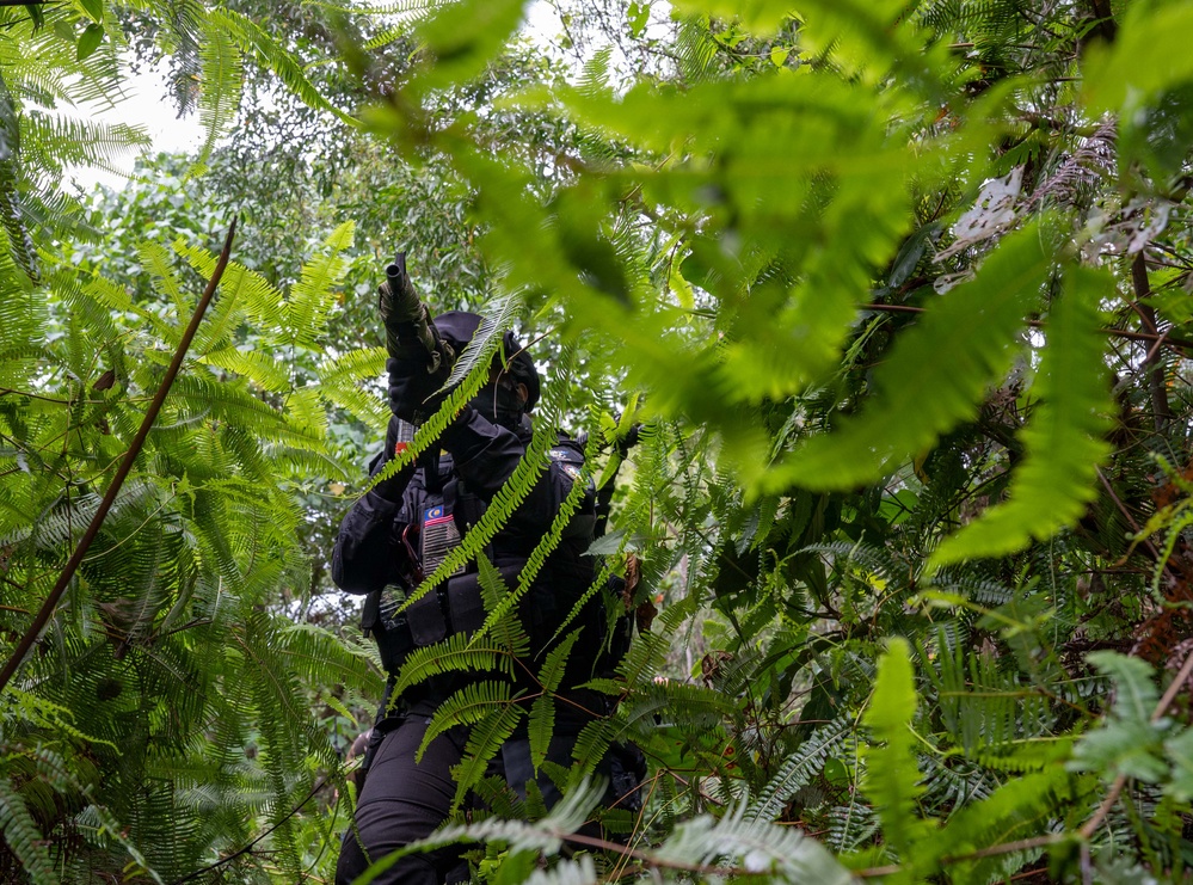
<question>Do you know how wide the black tactical uniform is?</question>
<answer>Around 58 cm, I'd say.</answer>
<question>What does the tactical vest measure across?</question>
<answer>I'd say 47 cm.</answer>
